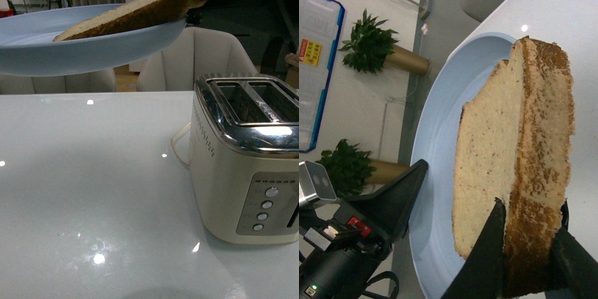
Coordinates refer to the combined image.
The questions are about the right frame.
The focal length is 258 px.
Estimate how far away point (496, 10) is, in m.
0.757
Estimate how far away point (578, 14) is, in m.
0.510
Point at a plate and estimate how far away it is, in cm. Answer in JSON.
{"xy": [433, 143], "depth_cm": 26.9}
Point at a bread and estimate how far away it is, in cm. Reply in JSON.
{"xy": [519, 143], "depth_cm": 7.6}
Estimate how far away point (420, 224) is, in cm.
25.0
